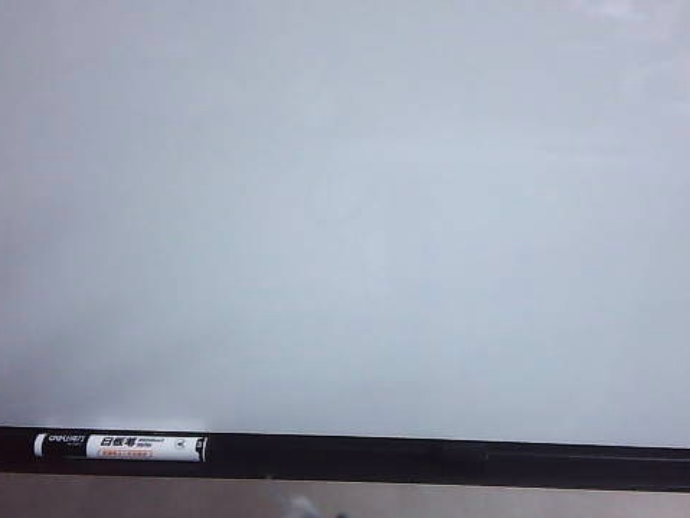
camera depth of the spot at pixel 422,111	36.7 cm
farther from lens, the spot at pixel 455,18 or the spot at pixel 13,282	the spot at pixel 13,282
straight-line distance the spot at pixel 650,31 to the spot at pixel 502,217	12.6 cm
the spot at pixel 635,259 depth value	39.6 cm
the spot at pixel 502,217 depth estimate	39.0 cm
